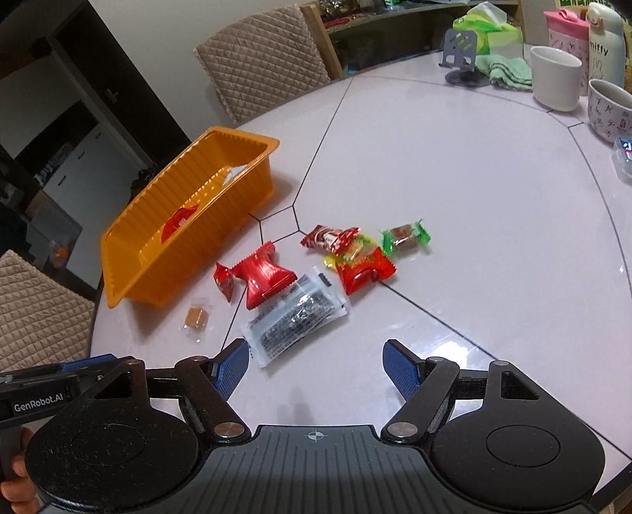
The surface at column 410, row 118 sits 0.367 metres from the camera.
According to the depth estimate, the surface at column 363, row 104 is 0.435 metres from the camera.
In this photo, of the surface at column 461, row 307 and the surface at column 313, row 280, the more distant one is the surface at column 313, row 280.
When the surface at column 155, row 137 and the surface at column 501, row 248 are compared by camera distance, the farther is the surface at column 155, row 137.
